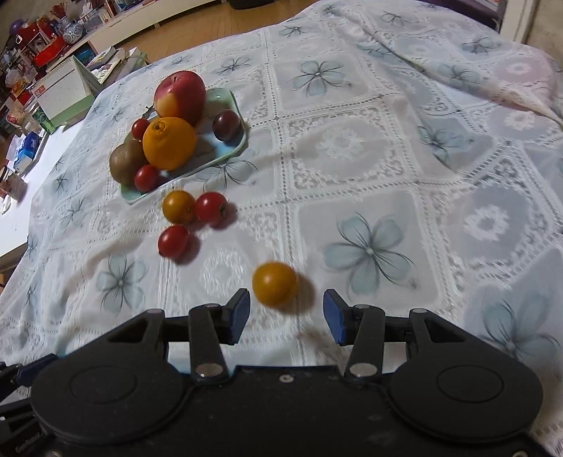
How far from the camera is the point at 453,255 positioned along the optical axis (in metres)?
0.210

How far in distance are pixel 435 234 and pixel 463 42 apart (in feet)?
1.363

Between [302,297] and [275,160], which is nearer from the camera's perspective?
[302,297]

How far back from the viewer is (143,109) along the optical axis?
1.277 ft

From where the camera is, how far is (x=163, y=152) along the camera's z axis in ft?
0.884

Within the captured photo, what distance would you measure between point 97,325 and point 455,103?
21.61 inches

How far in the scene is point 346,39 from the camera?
0.407 m

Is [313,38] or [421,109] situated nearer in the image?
[421,109]

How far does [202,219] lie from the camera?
0.253m

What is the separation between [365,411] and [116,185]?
15.59 inches

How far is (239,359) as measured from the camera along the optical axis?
0.204 meters

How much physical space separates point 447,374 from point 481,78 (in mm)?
381

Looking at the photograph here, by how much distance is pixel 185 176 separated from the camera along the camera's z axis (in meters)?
0.296

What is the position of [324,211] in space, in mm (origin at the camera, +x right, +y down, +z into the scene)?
(34, -19, 244)

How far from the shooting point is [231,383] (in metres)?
0.053

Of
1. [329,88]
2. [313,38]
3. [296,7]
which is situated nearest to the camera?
[329,88]

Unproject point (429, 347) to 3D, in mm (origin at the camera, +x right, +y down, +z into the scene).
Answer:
(40, 33, 60)

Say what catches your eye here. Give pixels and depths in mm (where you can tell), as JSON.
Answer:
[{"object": "dark plum", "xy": [227, 125], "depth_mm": 292}, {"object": "pale green plate", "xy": [232, 105]}, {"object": "yellow tomato", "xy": [274, 283], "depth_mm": 195}, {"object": "apple", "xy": [180, 95], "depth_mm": 280}, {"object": "kiwi", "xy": [125, 162], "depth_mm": 284}]
